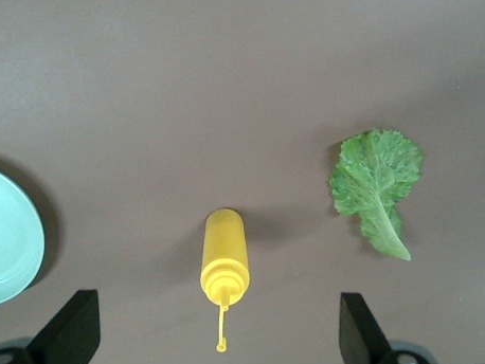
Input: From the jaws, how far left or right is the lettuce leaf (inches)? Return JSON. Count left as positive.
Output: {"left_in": -6.5}
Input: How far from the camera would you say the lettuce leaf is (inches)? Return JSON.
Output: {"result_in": 19.7}
